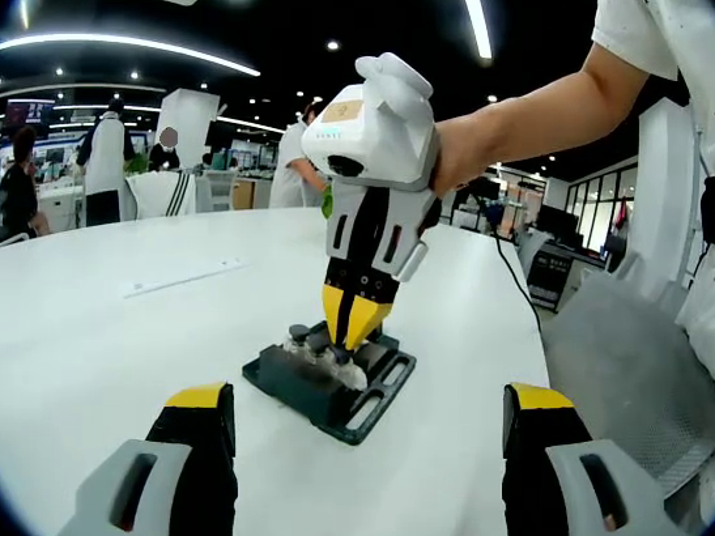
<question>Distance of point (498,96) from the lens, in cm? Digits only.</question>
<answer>363.5</answer>
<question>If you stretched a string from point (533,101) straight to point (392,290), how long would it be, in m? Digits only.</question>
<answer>0.206</answer>
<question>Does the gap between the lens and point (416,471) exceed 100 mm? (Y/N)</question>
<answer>Y</answer>
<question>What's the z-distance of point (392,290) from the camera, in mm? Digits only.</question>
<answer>197</answer>
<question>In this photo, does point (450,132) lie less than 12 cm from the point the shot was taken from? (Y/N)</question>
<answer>N</answer>
